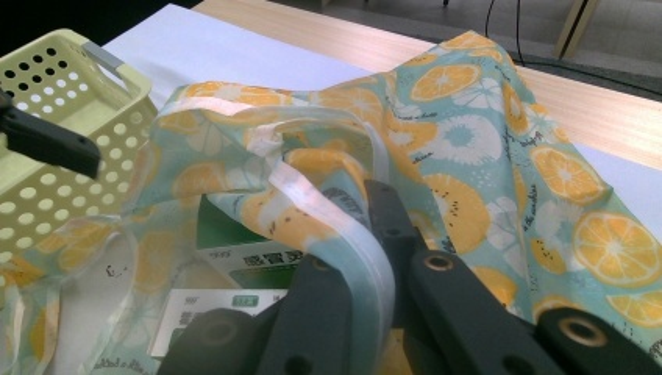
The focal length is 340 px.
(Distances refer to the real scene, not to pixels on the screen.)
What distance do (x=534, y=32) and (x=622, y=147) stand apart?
1.382m

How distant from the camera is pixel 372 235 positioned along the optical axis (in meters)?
0.084

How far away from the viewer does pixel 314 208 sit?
0.276 ft

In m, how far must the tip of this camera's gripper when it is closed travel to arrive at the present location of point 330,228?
0.036

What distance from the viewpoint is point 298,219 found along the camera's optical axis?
0.084m

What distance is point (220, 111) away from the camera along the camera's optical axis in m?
0.148

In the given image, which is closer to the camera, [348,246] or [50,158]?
[348,246]

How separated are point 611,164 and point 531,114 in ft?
0.228

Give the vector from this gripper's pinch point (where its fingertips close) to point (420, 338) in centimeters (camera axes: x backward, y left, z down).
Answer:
(4.4, -0.9, 2.4)

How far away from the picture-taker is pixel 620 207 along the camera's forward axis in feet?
0.753

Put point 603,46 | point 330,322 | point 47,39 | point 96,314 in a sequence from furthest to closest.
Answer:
point 603,46, point 47,39, point 96,314, point 330,322

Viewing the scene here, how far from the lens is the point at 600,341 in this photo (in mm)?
52

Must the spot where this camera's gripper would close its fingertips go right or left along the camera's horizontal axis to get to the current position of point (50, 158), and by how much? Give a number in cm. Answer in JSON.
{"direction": "left", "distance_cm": 14.9}

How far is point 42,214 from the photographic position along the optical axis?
253 millimetres

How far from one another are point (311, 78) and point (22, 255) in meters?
0.298

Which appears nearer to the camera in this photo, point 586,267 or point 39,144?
point 39,144

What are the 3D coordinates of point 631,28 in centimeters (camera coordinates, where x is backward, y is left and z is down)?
(-129.4, -115.3, -60.6)

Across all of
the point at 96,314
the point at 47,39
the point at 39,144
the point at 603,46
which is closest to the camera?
the point at 39,144

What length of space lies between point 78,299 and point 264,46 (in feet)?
1.096

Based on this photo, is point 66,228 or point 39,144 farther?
point 66,228

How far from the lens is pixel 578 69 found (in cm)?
122.2

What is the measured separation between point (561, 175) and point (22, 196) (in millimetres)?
382

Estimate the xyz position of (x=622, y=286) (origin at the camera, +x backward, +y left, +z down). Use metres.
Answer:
(-0.202, -0.175, 0.060)

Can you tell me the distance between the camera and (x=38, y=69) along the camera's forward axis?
1.201 ft

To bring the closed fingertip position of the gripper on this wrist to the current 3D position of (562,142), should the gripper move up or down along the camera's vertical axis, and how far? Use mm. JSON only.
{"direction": "up", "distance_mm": 41}

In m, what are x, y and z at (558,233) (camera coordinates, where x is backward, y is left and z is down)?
(-0.221, -0.149, 0.031)
